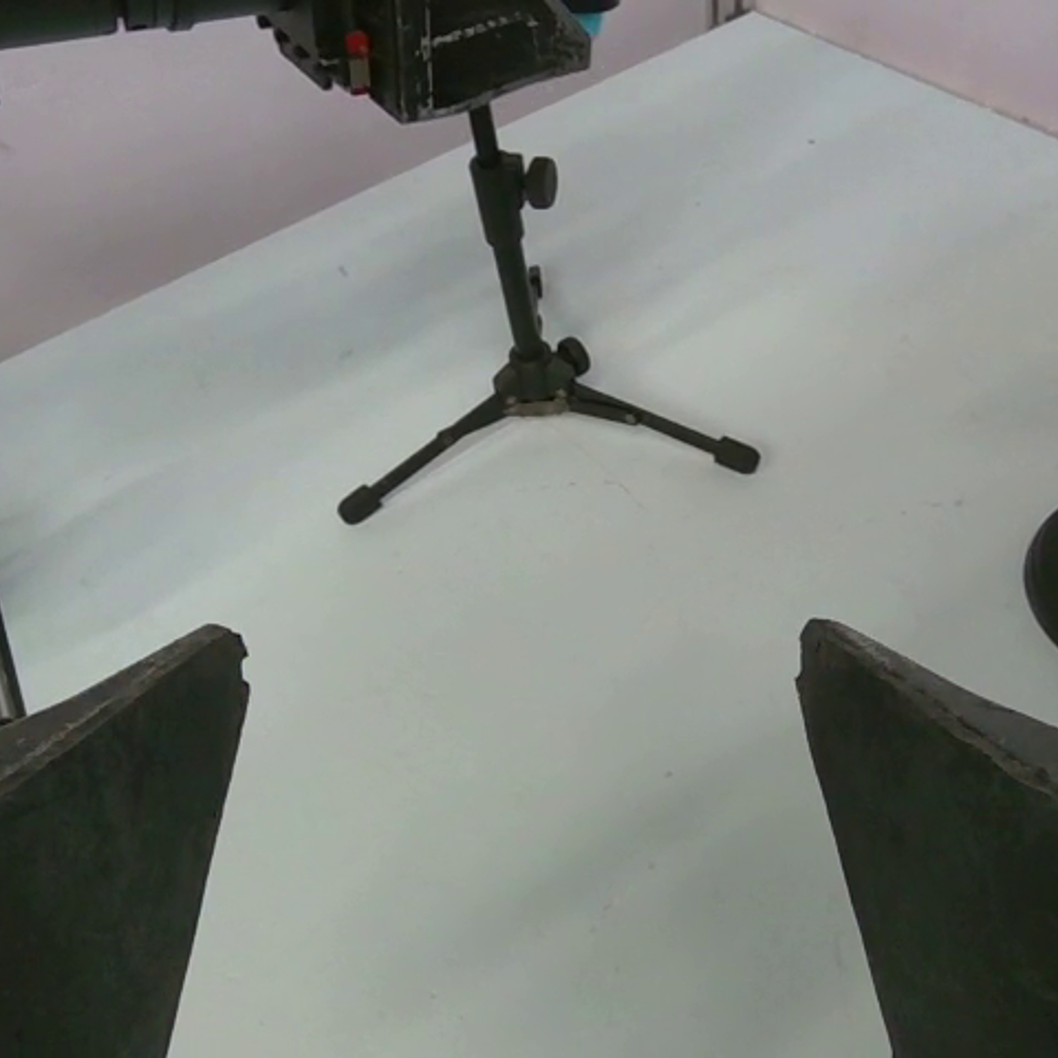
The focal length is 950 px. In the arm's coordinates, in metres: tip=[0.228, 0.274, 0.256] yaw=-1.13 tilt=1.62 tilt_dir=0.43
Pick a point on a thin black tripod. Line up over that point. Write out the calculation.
Thin black tripod: pixel (538, 386)
Spot straight below the gripper: (645, 1046)
Error right in the picture ≈ -0.025 m
Error up in the picture ≈ 0.305 m
Picture right, in the arm's axes = (cos(yaw), sin(yaw)) = (cos(-1.13), sin(-1.13)) = (0.427, -0.904)
Picture up, in the arm's axes = (-sin(yaw), cos(yaw)) = (0.904, 0.427)
Move = error right · picture right + error up · picture up = -0.025 · (0.427, -0.904) + 0.305 · (0.904, 0.427) = (0.265, 0.153) m
New position = tip + move = (0.228, 0.274) + (0.265, 0.153) = (0.493, 0.427) m
Distance to move = √(0.265² + 0.153²) = 0.306 m
Lined up before moving (within 0.02 m)? 0.306 ≥ 0.02, so no
